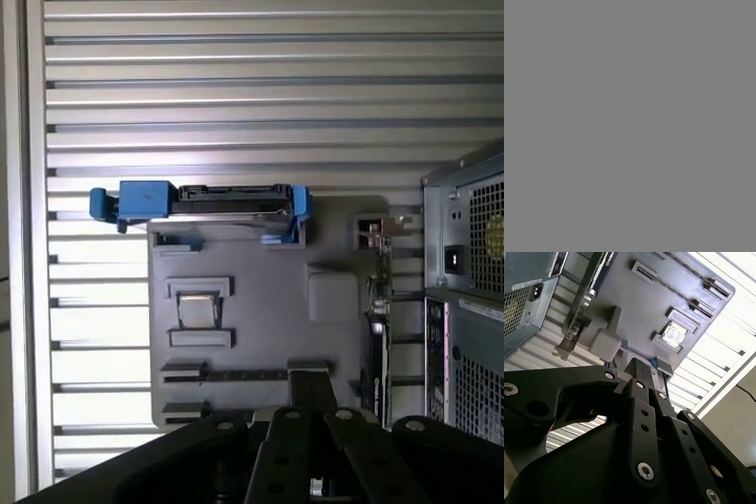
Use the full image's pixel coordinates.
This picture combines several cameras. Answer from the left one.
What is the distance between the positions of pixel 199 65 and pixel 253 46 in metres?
0.053

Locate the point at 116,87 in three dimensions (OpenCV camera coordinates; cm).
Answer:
(-12.4, -15.0, 38.7)

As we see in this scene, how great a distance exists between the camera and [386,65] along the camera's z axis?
37.1cm

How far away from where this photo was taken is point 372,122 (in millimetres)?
373

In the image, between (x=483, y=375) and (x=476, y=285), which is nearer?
(x=483, y=375)

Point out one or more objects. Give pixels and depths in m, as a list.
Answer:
- ram (249,372): 0.368 m

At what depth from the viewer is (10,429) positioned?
1206 millimetres

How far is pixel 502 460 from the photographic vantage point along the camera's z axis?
0.087 meters

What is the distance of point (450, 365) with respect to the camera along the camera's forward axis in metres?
0.310

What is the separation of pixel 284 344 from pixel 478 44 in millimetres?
326

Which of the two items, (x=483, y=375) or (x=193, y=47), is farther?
(x=193, y=47)

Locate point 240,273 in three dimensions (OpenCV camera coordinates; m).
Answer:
(-0.010, 0.019, 0.372)

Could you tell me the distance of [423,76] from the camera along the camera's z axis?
0.369 m

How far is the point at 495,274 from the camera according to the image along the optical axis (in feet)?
0.882

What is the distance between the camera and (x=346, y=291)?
0.763 feet

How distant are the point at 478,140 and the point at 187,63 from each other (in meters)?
0.275

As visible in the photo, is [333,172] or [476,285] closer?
[476,285]

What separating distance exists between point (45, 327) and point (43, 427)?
0.091m
